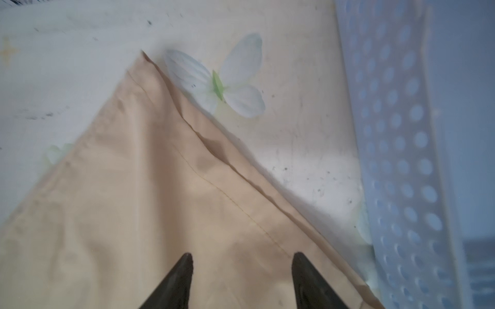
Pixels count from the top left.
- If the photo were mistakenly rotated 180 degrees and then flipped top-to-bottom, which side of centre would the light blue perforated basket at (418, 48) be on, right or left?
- Left.
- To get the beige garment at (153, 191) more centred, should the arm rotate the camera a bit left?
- Yes.
